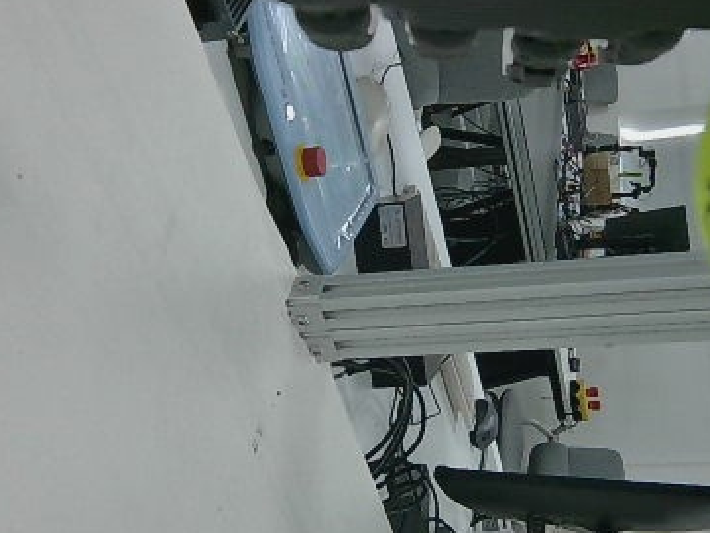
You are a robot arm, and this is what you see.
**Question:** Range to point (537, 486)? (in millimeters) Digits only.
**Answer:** 1073

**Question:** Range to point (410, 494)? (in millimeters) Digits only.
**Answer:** 1177

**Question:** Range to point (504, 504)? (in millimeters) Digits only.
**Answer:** 1122

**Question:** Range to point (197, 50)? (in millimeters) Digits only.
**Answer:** 618

